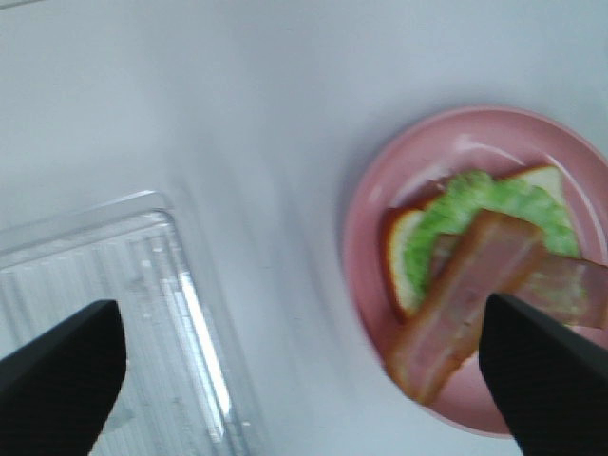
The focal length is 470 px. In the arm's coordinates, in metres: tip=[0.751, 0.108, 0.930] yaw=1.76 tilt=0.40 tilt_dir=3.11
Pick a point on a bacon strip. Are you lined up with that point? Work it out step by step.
Bacon strip: pixel (440, 337)
Spot straight below the gripper: (268, 259)
Gap right in the picture ≈ 0.106 m
Gap up in the picture ≈ -0.045 m
Picture right, in the arm's axes = (cos(yaw), sin(yaw)) = (cos(1.76), sin(1.76)) = (-0.188, 0.982)
Picture up, in the arm's axes = (-sin(yaw), cos(yaw)) = (-0.982, -0.188)
Move = gap right * picture right + gap up * picture up = 0.106 * (-0.188, 0.982) + (-0.045) * (-0.982, -0.188) = (0.024, 0.113) m
New position = tip + move = (0.751, 0.108) + (0.024, 0.113) = (0.775, 0.221) m
Distance to move = sqrt(0.024^2 + 0.113^2) = 0.116 m
Lined up (within 0.02 m)? 0.116 >= 0.02, so no
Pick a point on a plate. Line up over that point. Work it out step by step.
Plate: pixel (499, 140)
Spot straight below the gripper: (268, 259)
Gap right in the picture ≈ 0.155 m
Gap up in the picture ≈ 0.084 m
Picture right, in the arm's axes = (cos(yaw), sin(yaw)) = (cos(1.76), sin(1.76)) = (-0.188, 0.982)
Picture up, in the arm's axes = (-sin(yaw), cos(yaw)) = (-0.982, -0.188)
Move = gap right * picture right + gap up * picture up = 0.155 * (-0.188, 0.982) + 0.084 * (-0.982, -0.188) = (-0.112, 0.136) m
New position = tip + move = (0.751, 0.108) + (-0.112, 0.136) = (0.639, 0.244) m
Distance to move = sqrt((-0.112)^2 + 0.136^2) = 0.176 m
Lined up to begin with (within 0.02 m)? 0.176 >= 0.02, so no
